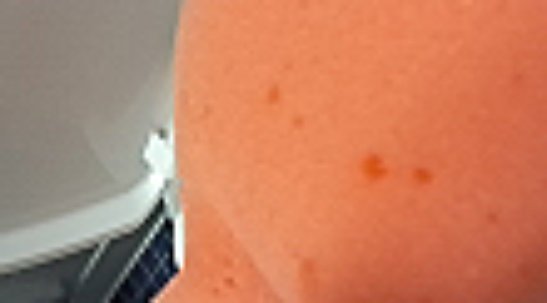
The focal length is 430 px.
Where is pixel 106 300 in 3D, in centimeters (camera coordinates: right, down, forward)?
(-39.7, 35.4, 103.6)

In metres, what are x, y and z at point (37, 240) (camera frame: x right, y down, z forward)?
(-0.121, 0.046, 0.220)

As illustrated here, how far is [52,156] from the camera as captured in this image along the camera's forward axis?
21.4 centimetres

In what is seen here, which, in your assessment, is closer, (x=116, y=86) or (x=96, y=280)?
(x=116, y=86)

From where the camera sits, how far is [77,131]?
21.6 cm

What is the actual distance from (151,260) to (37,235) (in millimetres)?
759

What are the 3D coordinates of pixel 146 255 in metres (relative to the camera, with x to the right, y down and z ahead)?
(-0.277, 0.227, 0.951)

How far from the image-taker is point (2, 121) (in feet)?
0.643

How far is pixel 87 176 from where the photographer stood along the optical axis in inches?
8.97

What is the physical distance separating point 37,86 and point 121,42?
44mm

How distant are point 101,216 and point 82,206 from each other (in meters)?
0.012

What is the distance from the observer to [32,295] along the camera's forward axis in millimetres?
785

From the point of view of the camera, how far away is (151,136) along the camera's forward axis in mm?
235

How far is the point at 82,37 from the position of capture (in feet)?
0.657

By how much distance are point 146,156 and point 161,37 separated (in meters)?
0.066

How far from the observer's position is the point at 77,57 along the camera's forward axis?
20.2 cm

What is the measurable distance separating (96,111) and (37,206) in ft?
0.189

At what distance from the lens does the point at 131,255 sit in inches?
38.43
